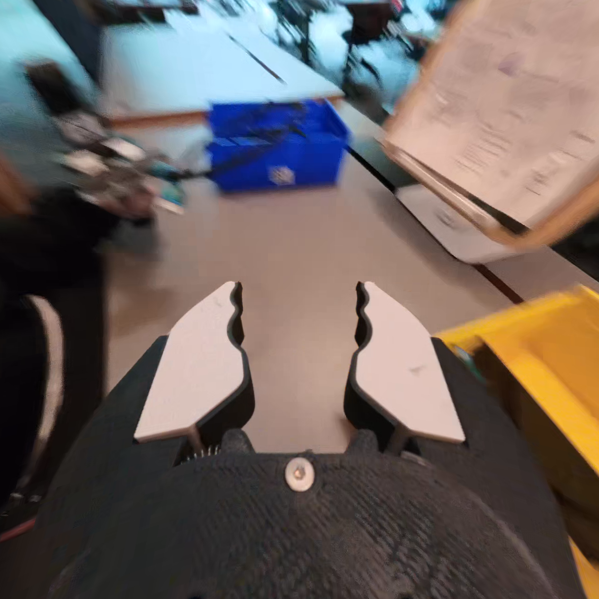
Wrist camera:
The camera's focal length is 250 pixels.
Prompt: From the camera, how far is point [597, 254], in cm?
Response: It's roughly 150.9 centimetres from the lens.

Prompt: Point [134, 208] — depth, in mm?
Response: Estimated at 371 millimetres.

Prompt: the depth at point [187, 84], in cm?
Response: Approximately 87.9 centimetres.

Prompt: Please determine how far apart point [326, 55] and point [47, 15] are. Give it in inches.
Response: Around 168.2 inches, point to point.

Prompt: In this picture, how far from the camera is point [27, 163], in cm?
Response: Depth: 197.8 centimetres.

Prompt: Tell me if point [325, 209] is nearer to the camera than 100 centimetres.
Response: Yep.

